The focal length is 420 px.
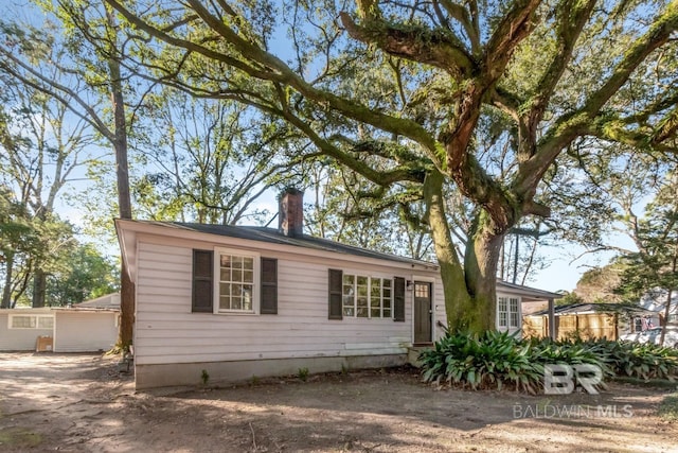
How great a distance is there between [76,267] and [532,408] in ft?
121

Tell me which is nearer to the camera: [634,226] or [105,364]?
[105,364]

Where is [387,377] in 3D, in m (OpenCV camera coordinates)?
(1.08, 3.38, 9.34)

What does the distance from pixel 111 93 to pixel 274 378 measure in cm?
1127

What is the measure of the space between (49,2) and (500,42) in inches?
486

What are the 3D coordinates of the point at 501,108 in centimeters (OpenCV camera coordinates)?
(404, -292, 1033)

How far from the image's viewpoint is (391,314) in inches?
442

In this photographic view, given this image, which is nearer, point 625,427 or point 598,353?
point 625,427

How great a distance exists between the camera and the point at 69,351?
20.0 m

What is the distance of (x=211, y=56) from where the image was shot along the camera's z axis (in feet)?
26.7

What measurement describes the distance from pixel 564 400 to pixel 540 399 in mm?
361

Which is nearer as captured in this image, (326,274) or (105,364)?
(326,274)

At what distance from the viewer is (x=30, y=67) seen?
13.4 meters

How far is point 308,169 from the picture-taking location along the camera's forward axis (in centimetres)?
1281

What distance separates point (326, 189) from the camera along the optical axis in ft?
80.0

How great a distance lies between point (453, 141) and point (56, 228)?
23.0 m

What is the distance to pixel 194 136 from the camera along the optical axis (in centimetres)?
1928

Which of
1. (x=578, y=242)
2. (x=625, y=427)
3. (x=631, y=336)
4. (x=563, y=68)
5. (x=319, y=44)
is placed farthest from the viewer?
(x=631, y=336)

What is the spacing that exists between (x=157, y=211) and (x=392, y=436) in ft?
59.0

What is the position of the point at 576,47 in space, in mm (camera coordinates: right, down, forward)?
(6764, -5092, 11812)

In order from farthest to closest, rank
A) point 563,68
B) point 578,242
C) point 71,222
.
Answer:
point 71,222 > point 578,242 > point 563,68

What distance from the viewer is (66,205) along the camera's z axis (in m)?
24.3

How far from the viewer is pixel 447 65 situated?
21.5 ft
